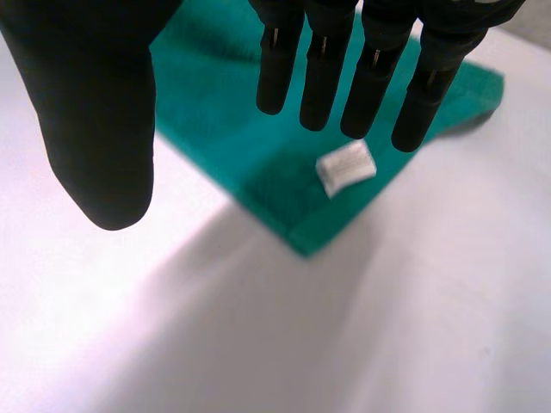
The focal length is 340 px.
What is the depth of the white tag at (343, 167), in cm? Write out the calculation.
Actual size: about 3.9 cm
Edges: (320, 180), (371, 154)
Size in pixels = sqrt((371 - 320)^2 + (180 - 154)^2) = 57 px
Depth = focal length * actual size / size in pixels = 340 * 3.9 / 57 = 23.3 cm
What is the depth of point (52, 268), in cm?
18.1
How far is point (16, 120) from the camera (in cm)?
23.3
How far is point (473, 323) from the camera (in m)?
0.19
